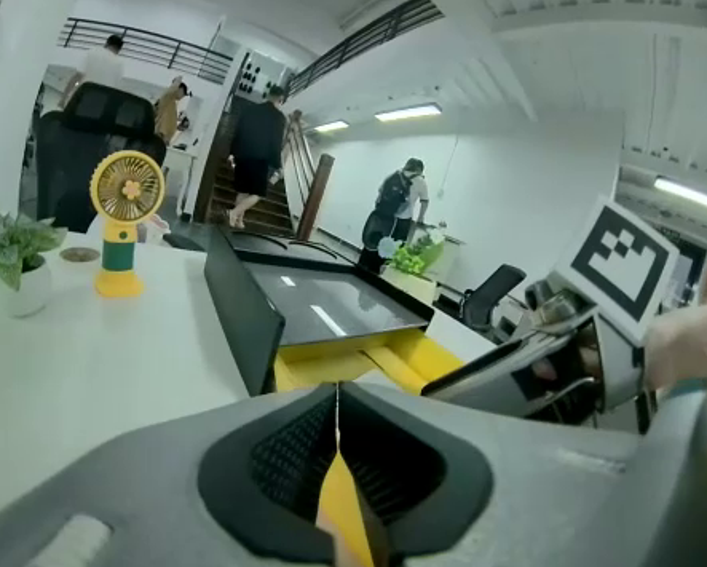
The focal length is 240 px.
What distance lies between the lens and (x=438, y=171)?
302.9cm

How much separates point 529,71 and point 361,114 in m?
3.082

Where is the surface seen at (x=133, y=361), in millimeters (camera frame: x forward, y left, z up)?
(148, 176, -67)

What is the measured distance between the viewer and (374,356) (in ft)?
0.906

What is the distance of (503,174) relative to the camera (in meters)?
2.364

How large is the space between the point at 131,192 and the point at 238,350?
19.5 centimetres

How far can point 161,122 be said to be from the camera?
194.2 centimetres

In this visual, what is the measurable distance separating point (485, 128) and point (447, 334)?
323.1 cm

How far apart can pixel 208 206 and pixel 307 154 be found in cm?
189.5

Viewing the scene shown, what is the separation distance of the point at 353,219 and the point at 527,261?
2923mm

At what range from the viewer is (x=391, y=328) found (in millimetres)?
241

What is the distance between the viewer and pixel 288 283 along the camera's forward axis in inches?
9.89

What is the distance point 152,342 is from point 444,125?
12.754 feet

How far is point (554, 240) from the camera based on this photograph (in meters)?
1.986

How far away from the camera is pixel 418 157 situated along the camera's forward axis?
128.66 inches

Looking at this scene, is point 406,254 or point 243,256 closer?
point 243,256

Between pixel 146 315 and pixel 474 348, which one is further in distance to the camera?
pixel 474 348

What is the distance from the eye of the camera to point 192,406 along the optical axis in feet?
0.473

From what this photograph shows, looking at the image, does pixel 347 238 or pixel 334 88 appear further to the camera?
pixel 347 238

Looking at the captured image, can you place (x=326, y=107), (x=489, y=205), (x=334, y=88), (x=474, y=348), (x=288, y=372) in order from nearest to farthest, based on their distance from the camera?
1. (x=288, y=372)
2. (x=474, y=348)
3. (x=489, y=205)
4. (x=334, y=88)
5. (x=326, y=107)

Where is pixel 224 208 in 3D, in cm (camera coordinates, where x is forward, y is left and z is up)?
(271.0, 162.8, 93.6)

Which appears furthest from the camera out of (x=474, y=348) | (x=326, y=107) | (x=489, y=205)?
(x=326, y=107)

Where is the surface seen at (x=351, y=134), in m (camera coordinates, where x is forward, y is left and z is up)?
(4.520, 0.007, 3.109)
